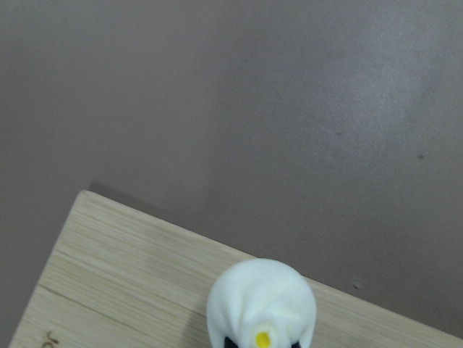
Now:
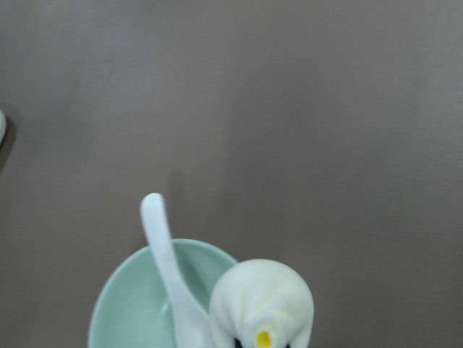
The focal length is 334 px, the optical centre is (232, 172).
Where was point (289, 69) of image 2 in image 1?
out of view
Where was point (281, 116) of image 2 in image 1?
out of view
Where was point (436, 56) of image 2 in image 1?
out of view
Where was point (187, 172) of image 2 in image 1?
out of view
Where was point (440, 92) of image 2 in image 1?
[86, 19]
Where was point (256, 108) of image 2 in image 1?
out of view
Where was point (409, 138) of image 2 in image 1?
[41, 56]
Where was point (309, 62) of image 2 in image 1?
out of view
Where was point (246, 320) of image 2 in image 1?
moved
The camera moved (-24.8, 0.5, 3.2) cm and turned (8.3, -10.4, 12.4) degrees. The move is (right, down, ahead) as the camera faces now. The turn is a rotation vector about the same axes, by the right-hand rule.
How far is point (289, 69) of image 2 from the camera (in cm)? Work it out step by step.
Match in image 1: out of view, so can't triangulate
Estimated depth ≈ 30.9 cm
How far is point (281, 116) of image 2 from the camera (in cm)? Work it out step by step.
Match in image 1: out of view, so can't triangulate
Estimated depth ≈ 29.8 cm
